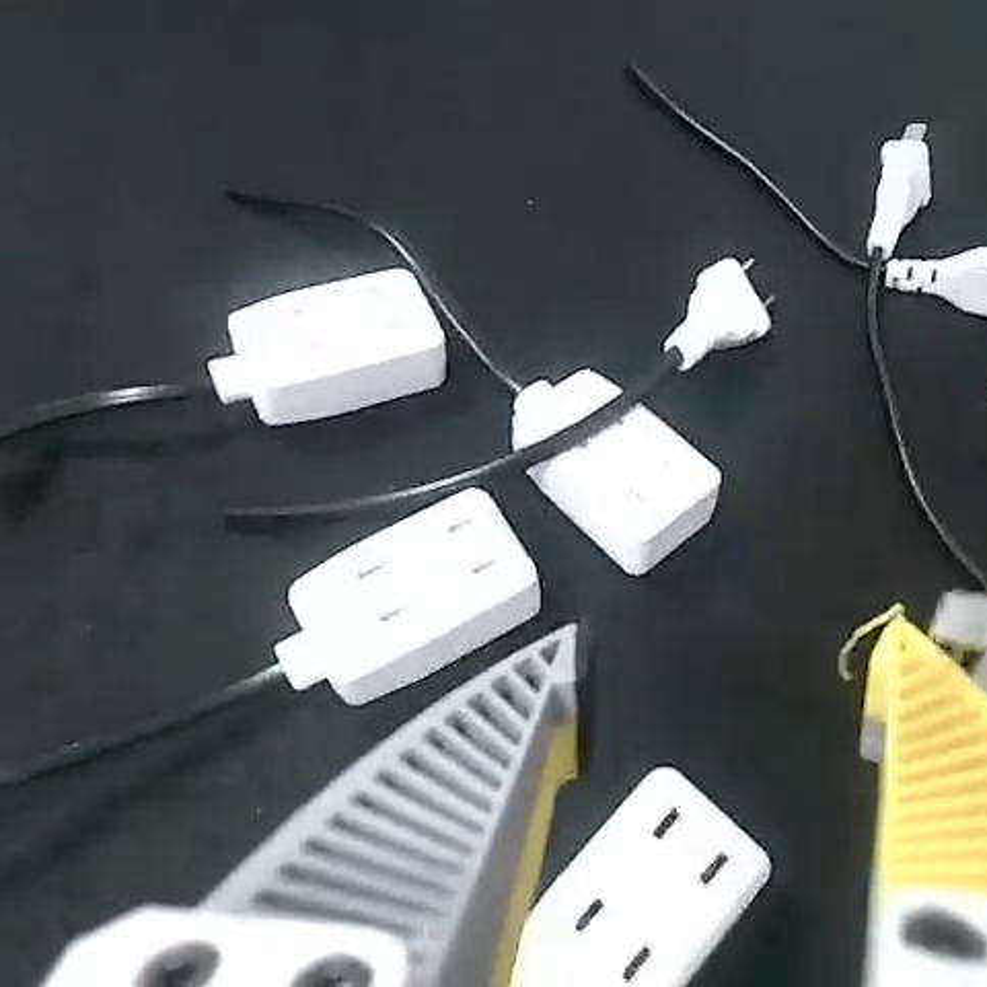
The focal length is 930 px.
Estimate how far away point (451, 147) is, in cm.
30.4
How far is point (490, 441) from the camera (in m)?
0.25
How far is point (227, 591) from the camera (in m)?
0.22
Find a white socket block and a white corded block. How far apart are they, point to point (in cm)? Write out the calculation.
White socket block: pixel (640, 492), depth ≈ 22.5 cm
White corded block: pixel (334, 348), depth ≈ 23.9 cm
Offset in the image plane ≈ 8.6 cm
Depth offset = 23.9 - 22.5 = 1.4 cm
Distance = √(offset in the image plane² + depth offset²) = √(8.6² + 1.4²) = 8.7 cm
